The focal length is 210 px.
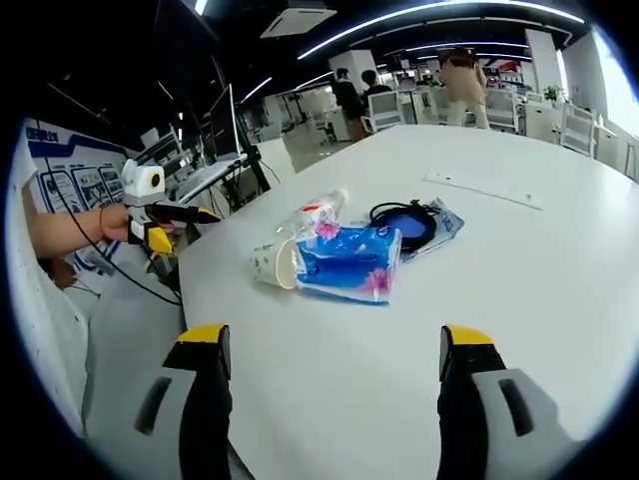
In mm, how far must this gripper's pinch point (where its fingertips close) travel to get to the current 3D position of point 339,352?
104

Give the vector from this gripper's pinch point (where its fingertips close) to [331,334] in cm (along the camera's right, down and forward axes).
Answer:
(-1.0, 6.1, 9.4)

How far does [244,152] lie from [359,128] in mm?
3174

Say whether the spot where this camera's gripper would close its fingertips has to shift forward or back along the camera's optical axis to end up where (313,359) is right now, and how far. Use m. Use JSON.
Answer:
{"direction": "forward", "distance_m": 0.074}

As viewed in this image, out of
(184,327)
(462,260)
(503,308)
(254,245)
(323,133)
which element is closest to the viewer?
(503,308)

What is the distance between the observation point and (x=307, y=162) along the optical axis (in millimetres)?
3611

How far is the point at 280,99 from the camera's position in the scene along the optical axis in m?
4.40

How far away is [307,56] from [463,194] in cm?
578.3

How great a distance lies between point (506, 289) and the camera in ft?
0.59

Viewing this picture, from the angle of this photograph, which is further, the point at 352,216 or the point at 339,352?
the point at 352,216

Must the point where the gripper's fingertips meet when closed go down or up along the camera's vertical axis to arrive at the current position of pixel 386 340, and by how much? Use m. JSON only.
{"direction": "down", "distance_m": 0.059}

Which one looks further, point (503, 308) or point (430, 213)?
point (430, 213)

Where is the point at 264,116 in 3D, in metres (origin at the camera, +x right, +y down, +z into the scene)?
(-1.670, -2.905, 4.499)

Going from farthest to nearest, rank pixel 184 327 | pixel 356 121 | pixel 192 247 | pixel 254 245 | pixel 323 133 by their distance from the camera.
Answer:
1. pixel 323 133
2. pixel 356 121
3. pixel 192 247
4. pixel 254 245
5. pixel 184 327

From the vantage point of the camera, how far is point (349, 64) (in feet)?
13.29

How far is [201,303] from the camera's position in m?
0.32

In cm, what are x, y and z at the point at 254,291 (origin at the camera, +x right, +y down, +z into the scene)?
(-12.4, 9.5, 31.6)

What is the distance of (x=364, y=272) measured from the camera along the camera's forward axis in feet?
0.82

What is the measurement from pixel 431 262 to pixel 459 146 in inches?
20.82

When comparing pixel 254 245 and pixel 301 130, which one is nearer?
pixel 254 245

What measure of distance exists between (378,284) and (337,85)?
3694 millimetres

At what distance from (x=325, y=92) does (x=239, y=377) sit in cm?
565.0

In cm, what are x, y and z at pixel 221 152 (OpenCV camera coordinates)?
(-43.1, -31.6, 70.4)

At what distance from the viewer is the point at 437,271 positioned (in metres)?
0.24

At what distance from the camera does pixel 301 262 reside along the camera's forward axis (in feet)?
0.94

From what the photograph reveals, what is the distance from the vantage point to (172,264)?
3.749 ft

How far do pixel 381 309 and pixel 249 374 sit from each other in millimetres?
181
